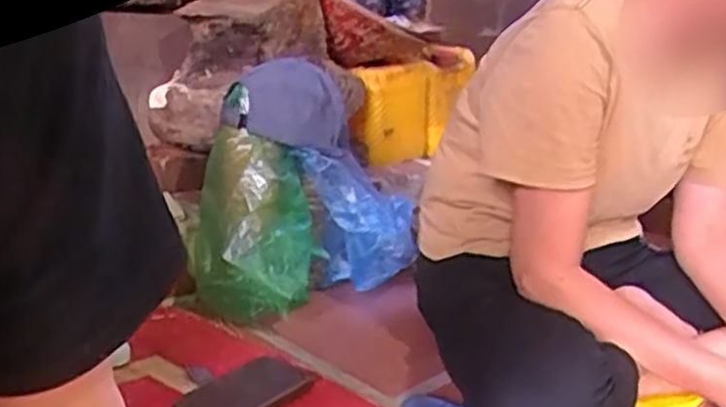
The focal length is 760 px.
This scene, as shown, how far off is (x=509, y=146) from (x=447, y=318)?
21.3cm

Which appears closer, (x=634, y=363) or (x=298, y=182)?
(x=634, y=363)

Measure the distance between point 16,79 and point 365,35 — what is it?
1.056 m

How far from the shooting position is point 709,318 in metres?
0.958

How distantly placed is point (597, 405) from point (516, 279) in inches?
8.94

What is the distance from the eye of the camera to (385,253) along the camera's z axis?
106.4cm

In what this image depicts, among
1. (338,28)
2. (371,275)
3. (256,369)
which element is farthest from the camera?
(338,28)

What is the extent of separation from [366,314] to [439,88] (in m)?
0.539

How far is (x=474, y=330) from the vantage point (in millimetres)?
812

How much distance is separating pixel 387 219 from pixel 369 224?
4.8cm

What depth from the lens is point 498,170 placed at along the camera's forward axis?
85.3 centimetres

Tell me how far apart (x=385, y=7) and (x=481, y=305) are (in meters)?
0.642

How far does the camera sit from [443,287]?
953 millimetres

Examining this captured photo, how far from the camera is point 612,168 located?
839 millimetres

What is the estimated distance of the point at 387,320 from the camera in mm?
1079

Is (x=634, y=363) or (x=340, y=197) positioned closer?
(x=634, y=363)

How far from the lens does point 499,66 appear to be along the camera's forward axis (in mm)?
870

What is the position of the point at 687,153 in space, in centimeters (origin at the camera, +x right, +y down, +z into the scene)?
(37.4, -5.8, 88.2)

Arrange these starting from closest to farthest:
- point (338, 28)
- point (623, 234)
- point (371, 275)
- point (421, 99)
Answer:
1. point (623, 234)
2. point (371, 275)
3. point (338, 28)
4. point (421, 99)

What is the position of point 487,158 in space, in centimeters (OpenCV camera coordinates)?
(14.3, -5.2, 87.6)

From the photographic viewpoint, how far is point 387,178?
133.1 centimetres

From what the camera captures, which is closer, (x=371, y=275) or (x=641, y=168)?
(x=641, y=168)

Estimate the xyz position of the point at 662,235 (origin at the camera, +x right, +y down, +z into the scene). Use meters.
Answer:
(0.405, 0.043, 1.032)
